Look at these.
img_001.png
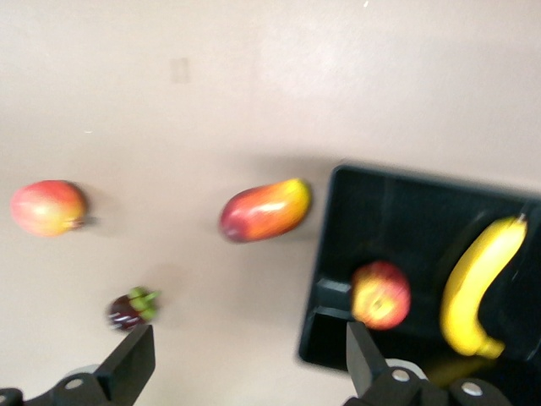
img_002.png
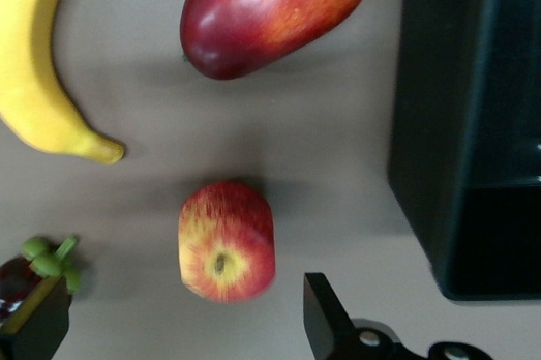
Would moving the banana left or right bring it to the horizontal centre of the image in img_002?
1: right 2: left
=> 1
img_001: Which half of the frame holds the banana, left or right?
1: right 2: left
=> 1
